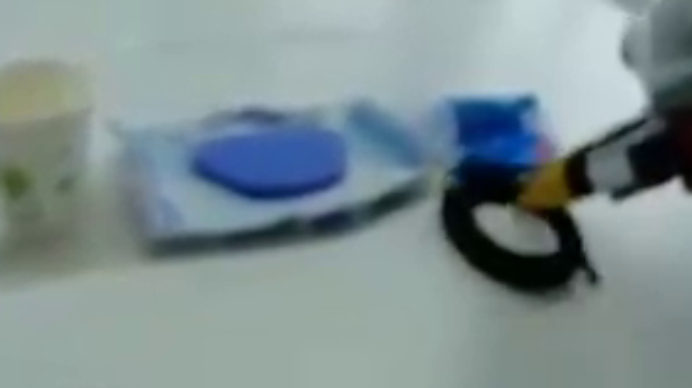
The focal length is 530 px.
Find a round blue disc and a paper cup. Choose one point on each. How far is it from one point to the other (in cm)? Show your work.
Round blue disc: at (278, 159), depth ≈ 33.0 cm
Paper cup: at (30, 109), depth ≈ 23.0 cm
Difference across the image ≈ 12.0 cm
Depth difference = 33.0 − 23.0 = 10.0 cm
Straight-line distance = √(difference across the image² + depth difference²) = √(12.0² + 10.0²) = 15.6 cm
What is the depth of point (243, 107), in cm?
38.8
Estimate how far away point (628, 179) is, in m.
0.28
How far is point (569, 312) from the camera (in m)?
0.29
